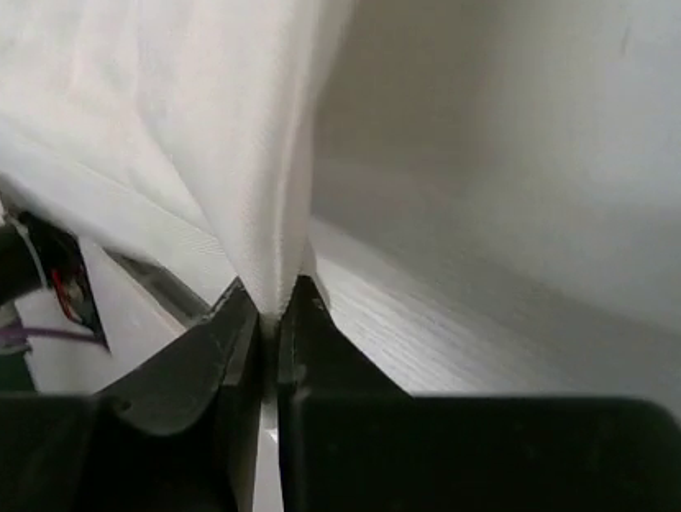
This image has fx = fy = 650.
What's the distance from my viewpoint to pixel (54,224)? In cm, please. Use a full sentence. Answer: Pixel (54,224) sits 50.0 cm from the camera.
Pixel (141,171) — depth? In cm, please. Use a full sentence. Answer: Relative to the camera, pixel (141,171) sits at a depth of 23.7 cm.
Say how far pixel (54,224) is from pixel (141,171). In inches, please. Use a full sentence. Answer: The actual distance between pixel (54,224) and pixel (141,171) is close to 12.0 in.
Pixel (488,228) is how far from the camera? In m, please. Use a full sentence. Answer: Pixel (488,228) appears at a camera distance of 0.171 m.
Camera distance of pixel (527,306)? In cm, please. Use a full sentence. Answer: From the lens, pixel (527,306) is about 17.2 cm away.
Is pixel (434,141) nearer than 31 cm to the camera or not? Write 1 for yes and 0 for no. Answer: 1
